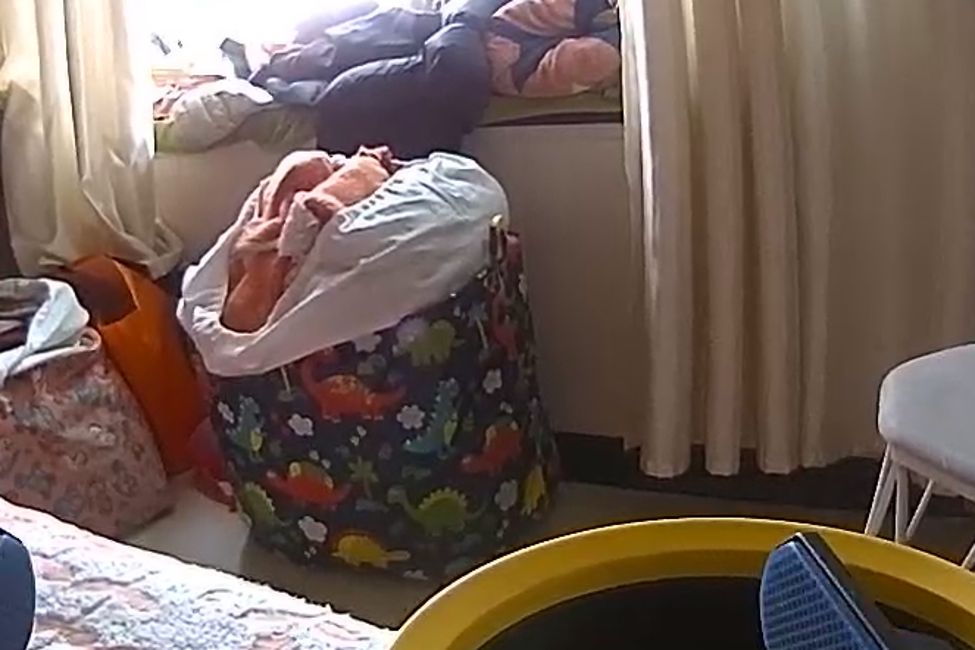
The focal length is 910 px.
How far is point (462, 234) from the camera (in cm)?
120.2
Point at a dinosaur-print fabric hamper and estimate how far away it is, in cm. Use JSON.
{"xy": [408, 452], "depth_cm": 119.5}
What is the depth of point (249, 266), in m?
1.265
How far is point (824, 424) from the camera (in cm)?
122.8
